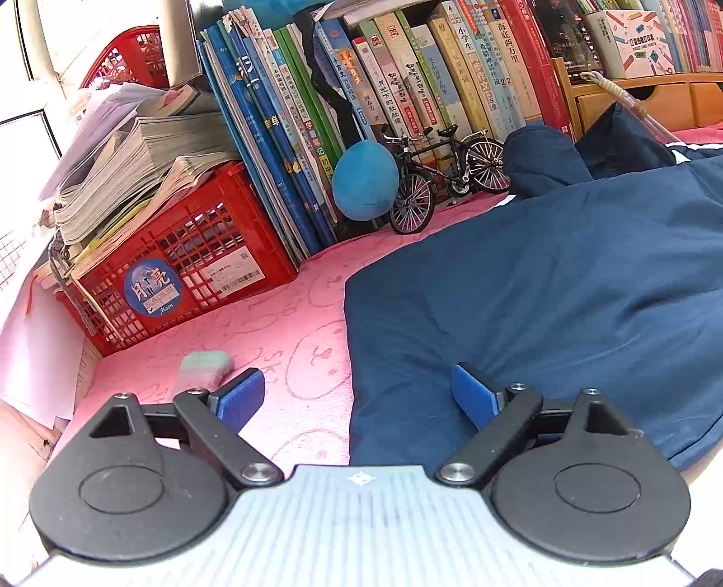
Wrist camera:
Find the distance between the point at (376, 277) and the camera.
about 22.7 centimeters

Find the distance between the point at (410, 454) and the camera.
about 11.4 centimeters

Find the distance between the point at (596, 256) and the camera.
about 13.4 centimeters

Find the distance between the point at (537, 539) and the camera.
about 3.7 centimeters

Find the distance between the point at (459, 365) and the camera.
about 13.1 centimeters

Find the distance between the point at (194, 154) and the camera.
about 28.5 centimeters

